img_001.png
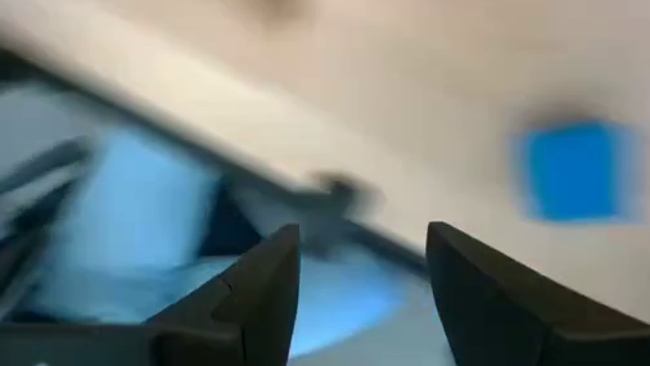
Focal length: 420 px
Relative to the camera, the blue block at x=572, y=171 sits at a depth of 15.0 cm.
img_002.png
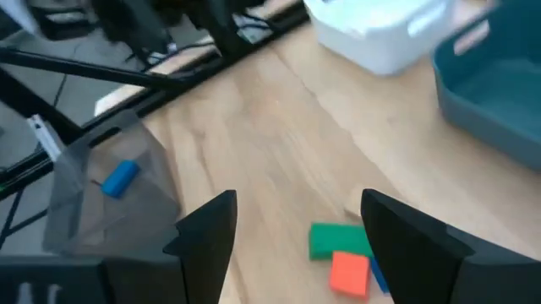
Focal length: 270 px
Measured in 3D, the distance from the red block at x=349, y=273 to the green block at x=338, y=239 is 3.8 cm.
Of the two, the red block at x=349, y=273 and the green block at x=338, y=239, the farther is the green block.
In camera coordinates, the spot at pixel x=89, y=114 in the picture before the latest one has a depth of 25.6 cm.
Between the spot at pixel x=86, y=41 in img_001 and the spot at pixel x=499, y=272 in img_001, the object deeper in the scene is the spot at pixel x=86, y=41 in img_001.
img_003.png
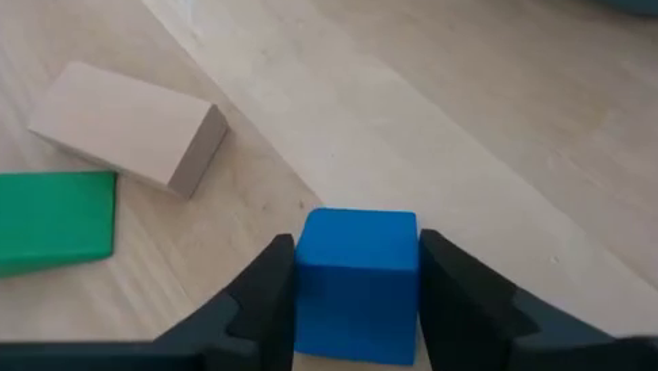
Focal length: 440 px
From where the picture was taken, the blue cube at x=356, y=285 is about 10.1 cm away.
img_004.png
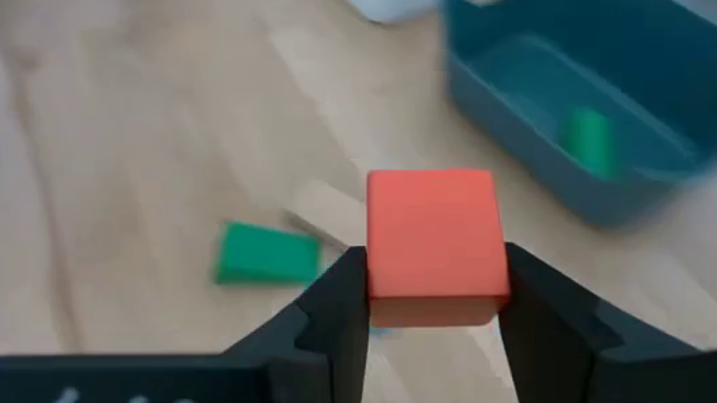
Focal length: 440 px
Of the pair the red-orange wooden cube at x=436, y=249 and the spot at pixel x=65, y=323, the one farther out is the spot at pixel x=65, y=323.
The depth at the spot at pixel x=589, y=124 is 29.2 cm.
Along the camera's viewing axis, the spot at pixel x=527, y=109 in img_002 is 27.9 cm out.
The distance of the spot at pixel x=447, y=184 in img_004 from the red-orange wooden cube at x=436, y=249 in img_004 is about 1.6 cm.
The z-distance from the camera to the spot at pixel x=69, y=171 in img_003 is 14.6 cm.
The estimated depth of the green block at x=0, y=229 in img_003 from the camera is 12.4 cm.
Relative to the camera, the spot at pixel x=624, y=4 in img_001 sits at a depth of 13.4 cm.
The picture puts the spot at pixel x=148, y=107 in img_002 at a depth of 54.3 cm.
